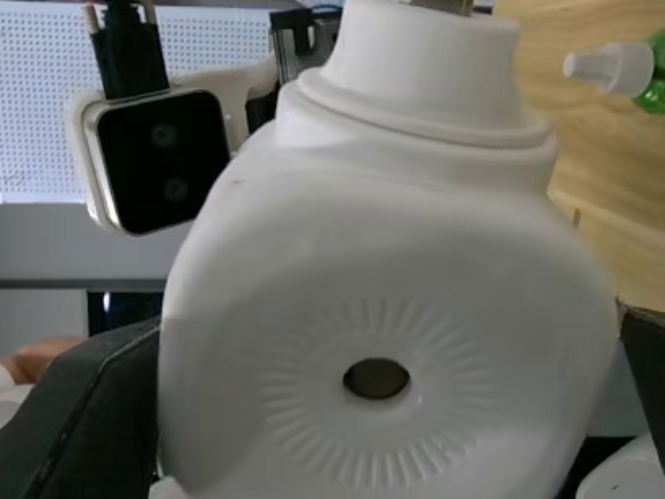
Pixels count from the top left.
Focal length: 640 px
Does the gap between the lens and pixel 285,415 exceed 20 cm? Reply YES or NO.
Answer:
NO
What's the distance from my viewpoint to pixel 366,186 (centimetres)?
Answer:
~7.1 cm
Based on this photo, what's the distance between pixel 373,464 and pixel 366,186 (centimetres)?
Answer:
~4.0 cm
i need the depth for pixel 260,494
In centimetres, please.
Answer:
~8.6 cm
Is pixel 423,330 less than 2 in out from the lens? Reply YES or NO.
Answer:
NO
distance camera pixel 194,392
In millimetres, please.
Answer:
~80 mm
